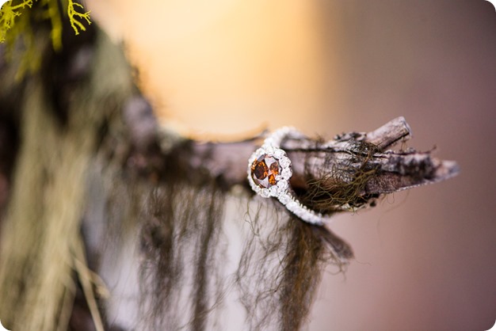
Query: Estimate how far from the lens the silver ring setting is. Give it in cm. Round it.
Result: 13
